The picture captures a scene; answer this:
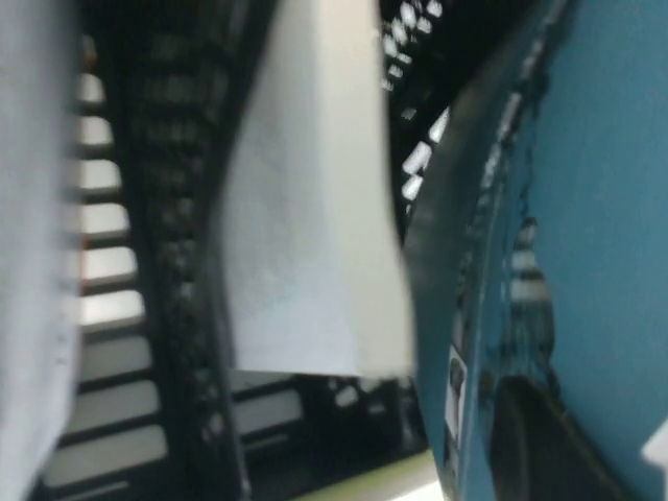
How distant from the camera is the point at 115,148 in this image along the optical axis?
360mm

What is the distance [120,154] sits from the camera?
1.179ft

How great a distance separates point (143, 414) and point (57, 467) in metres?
0.048

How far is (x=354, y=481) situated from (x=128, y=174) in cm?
20.6

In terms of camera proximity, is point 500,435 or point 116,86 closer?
point 500,435

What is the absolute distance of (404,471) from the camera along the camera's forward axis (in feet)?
1.018

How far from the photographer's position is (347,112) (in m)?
0.145

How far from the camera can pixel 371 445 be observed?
0.332m

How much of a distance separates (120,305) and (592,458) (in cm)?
31.1

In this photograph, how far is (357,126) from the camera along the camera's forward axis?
144mm

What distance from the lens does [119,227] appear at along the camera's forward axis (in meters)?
0.359

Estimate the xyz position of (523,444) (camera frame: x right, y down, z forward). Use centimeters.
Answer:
(2.7, 2.5, 8.7)

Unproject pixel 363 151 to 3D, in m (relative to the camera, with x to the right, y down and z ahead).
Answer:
(0.008, -0.024, 0.144)

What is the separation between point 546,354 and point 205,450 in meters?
0.248

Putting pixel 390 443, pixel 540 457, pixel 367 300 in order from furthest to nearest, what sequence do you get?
pixel 390 443, pixel 367 300, pixel 540 457

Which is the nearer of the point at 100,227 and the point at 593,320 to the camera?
the point at 593,320

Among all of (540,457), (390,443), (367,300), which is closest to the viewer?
(540,457)

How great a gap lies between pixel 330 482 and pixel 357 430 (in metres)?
0.051

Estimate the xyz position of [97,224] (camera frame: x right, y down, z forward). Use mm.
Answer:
(-130, -19, 355)

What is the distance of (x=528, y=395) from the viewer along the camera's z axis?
3.89 inches

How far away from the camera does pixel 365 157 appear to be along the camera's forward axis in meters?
0.144

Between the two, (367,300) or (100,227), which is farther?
(100,227)
